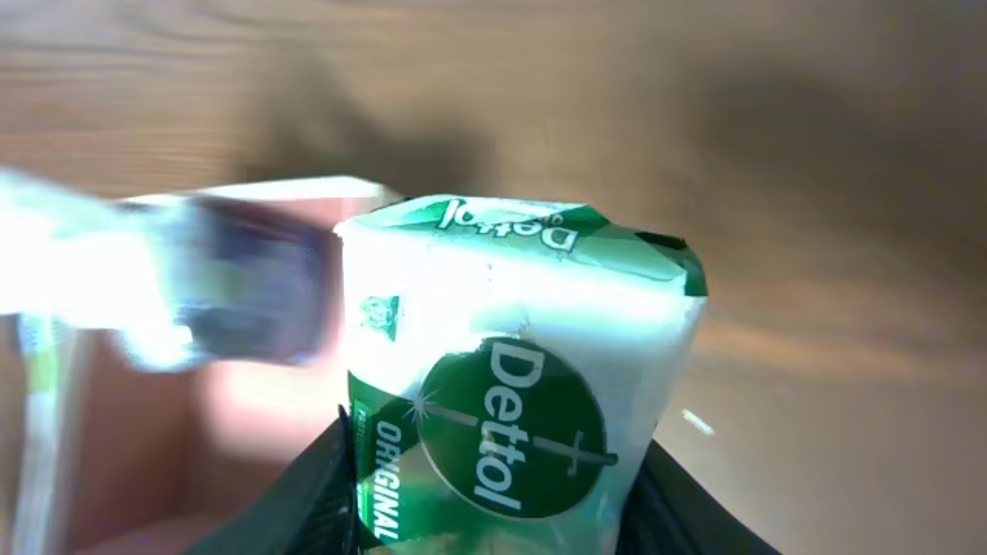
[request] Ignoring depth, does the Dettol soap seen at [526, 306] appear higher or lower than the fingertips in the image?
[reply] higher
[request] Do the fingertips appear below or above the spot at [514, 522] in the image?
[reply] above
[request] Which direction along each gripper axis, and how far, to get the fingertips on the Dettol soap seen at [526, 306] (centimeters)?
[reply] 0.5 cm to the right, 4.1 cm up, 1.6 cm back
